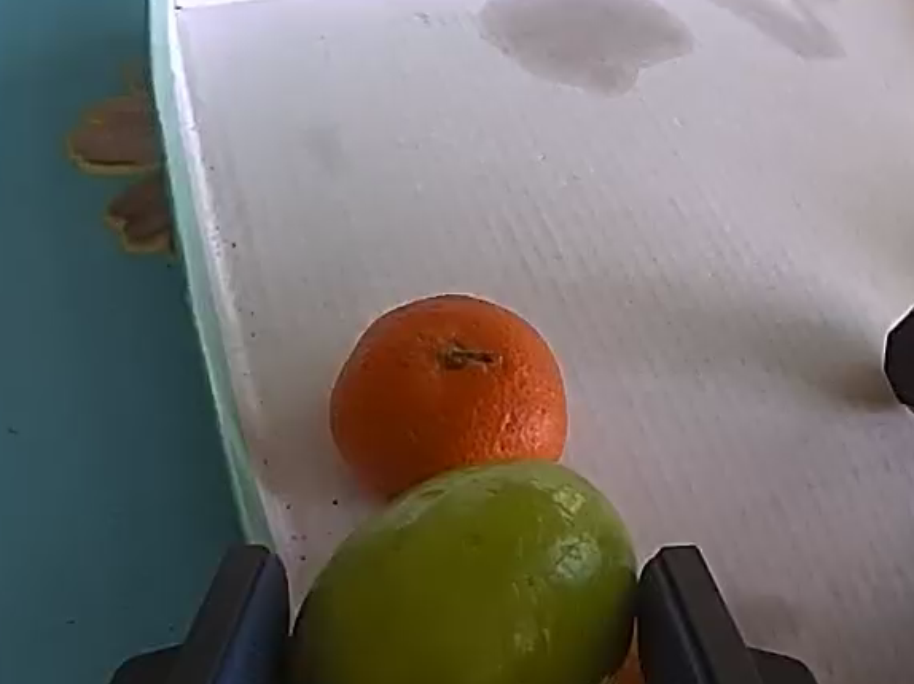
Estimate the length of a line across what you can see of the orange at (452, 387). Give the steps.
Physical span ~ 3.9 cm
Edges: (329, 417), (559, 363)
Span in pixels = sqrt((559 - 329)**2 + (417 - 363)**2) = 236 px
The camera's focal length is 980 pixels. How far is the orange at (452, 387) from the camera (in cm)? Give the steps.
Distance from the camera = focal length * physical span / span in pixels = 980 * 3.9 / 236 = 16.2 cm
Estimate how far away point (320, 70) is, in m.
0.237
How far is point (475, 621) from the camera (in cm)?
10.4
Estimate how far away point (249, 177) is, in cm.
21.4
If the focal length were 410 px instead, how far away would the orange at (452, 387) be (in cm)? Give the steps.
Distance from the camera = focal length * physical span / span in pixels = 410 * 3.9 / 236 = 6.8 cm
